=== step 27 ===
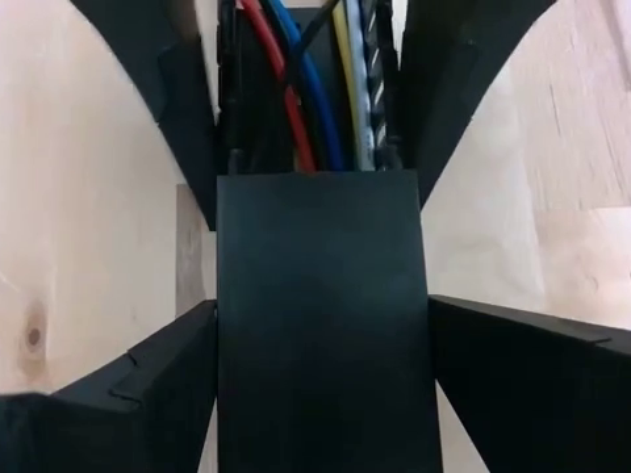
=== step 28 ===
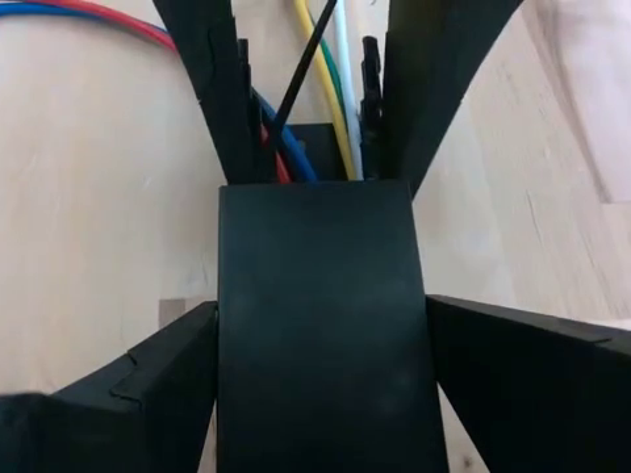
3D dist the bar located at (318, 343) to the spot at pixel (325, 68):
14.0 centimeters
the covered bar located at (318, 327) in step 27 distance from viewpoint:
9.8 centimeters
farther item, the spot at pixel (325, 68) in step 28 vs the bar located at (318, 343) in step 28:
the spot at pixel (325, 68) in step 28
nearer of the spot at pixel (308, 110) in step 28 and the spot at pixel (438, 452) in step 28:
the spot at pixel (438, 452) in step 28
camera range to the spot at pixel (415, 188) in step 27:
10.6 centimeters
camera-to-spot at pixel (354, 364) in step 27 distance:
9.7 centimeters
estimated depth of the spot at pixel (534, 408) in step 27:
7.6 centimeters
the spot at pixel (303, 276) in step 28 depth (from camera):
10.0 centimeters
